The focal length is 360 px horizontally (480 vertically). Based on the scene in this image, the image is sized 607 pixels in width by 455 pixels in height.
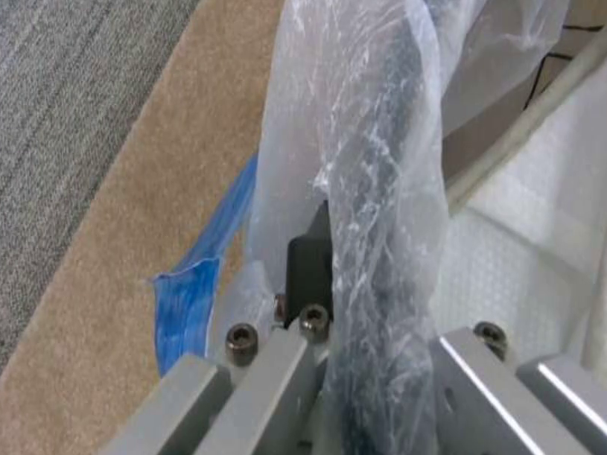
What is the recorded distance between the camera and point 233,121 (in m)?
0.432

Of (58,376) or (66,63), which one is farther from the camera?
(66,63)

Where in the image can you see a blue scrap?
[193, 290]

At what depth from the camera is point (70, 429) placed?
1.217 ft

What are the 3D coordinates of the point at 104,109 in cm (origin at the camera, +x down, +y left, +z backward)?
(-10.7, 24.2, -44.1)

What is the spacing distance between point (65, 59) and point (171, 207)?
211 mm

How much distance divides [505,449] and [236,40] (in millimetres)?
451

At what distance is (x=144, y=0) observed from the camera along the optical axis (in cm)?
47.0

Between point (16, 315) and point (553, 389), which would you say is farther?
point (16, 315)

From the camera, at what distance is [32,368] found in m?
0.384

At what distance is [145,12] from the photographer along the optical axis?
46.7 cm

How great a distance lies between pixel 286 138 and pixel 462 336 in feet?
0.302

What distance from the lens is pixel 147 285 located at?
15.65 inches

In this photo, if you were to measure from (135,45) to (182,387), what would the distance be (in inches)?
18.37

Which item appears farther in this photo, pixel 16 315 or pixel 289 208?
pixel 16 315

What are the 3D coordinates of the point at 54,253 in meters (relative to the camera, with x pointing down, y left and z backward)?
(0.022, 0.282, -0.408)

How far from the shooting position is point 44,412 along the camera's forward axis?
0.375 m

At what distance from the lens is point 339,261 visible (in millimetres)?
104
